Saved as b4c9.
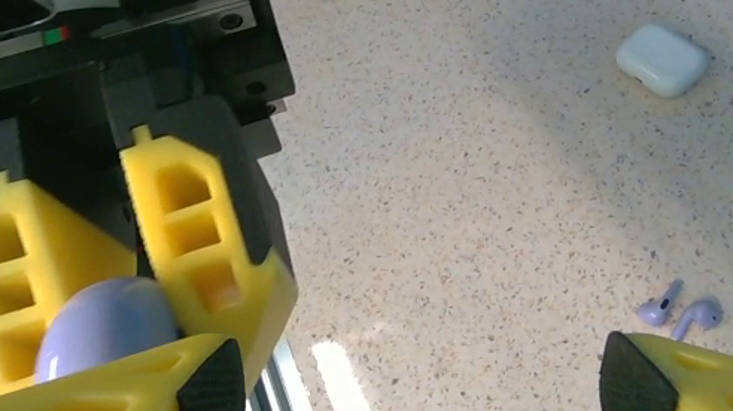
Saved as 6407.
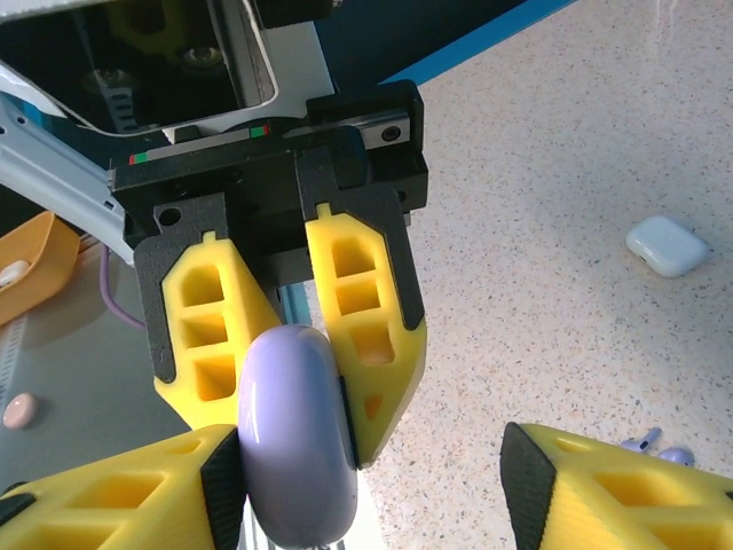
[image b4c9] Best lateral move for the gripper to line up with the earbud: right.
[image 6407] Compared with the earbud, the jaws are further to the left in the image.
